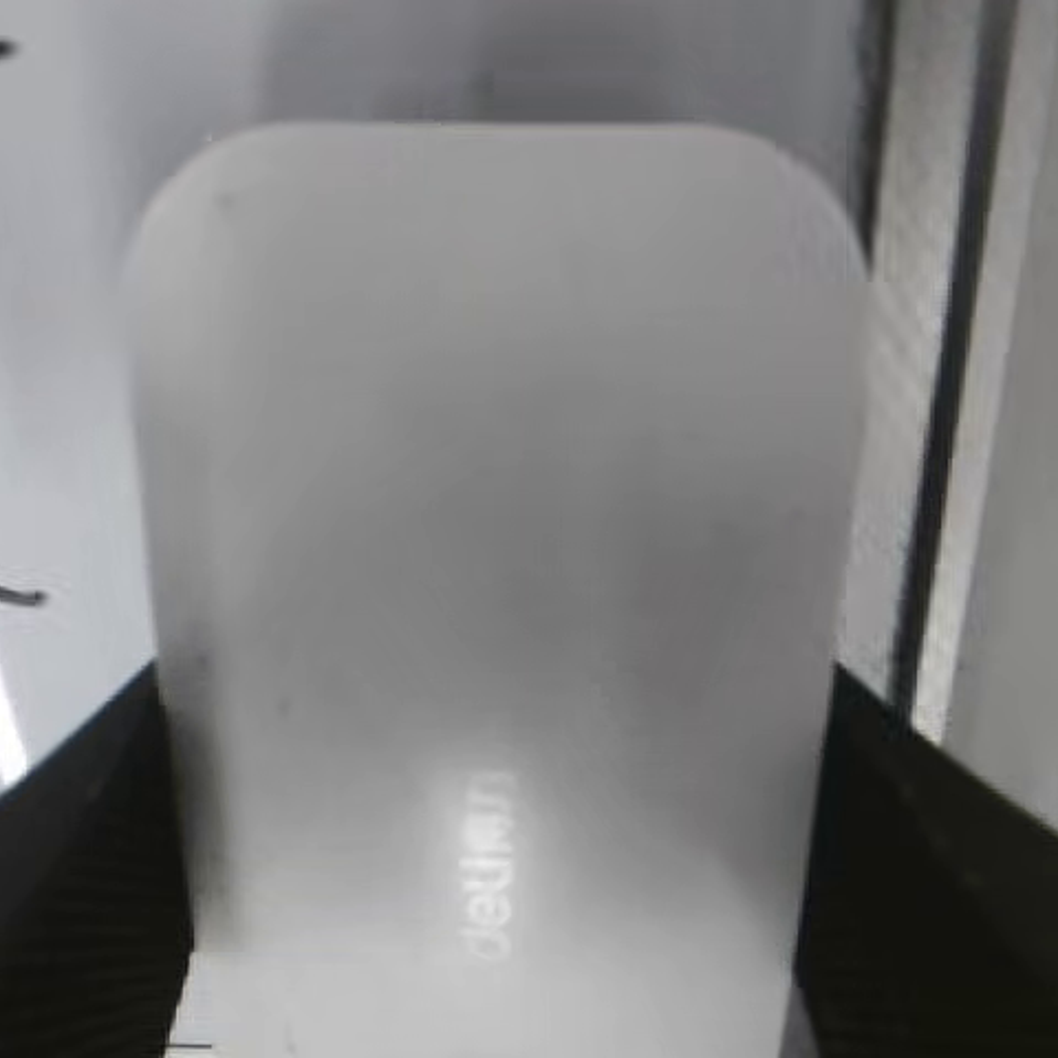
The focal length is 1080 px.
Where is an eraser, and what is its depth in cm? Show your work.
Position in the image: (494, 397)
Opposite edges: (155, 590), (838, 590)
Size in the image = 838 - 155 = 683 px
True size ~ 6.1 cm
Depth = focal length * true size / size in the image = 1080 * 6.1 / 683 = 9.6 cm
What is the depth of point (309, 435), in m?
0.09
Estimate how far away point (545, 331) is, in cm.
8.9
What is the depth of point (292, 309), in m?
0.09
